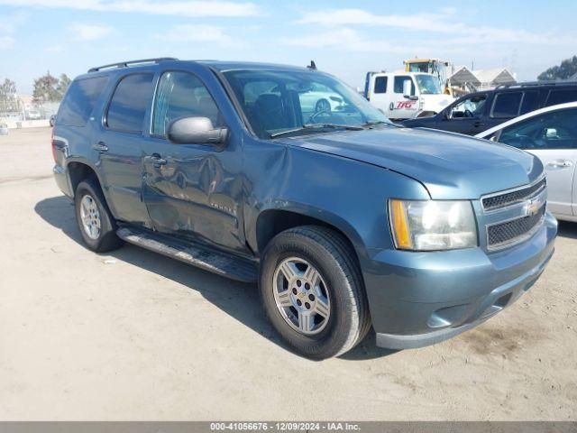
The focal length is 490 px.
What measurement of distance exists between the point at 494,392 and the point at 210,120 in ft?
8.28

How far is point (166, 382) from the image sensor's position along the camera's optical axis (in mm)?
2926

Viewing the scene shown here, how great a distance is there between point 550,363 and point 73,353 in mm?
3036

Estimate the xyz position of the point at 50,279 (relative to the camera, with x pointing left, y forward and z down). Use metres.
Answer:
(2.23, 4.61, 0.59)

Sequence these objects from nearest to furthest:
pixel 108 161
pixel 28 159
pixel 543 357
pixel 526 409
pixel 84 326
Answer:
pixel 526 409, pixel 543 357, pixel 84 326, pixel 108 161, pixel 28 159

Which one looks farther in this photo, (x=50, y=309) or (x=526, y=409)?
(x=50, y=309)

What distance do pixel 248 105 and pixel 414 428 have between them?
232cm

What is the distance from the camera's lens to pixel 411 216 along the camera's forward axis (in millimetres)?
2541

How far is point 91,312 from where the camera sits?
3.87 m

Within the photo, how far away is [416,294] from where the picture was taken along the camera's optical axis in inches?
99.4

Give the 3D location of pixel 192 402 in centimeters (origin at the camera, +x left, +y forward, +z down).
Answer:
(53, 273, 103)

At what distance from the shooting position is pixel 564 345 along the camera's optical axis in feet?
10.5

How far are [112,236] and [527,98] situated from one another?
6.57 metres

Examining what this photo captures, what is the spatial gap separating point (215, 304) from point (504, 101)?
6492 millimetres

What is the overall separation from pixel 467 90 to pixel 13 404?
109 ft

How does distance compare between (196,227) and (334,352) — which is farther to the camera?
(196,227)

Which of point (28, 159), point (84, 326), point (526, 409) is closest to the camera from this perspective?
point (526, 409)

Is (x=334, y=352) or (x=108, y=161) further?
(x=108, y=161)

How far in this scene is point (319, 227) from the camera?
2.96m

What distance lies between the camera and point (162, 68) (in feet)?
13.8

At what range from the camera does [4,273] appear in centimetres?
480

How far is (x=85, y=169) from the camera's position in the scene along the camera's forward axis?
5418 mm

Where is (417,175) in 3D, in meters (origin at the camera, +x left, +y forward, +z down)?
(-0.68, 2.59, -0.22)
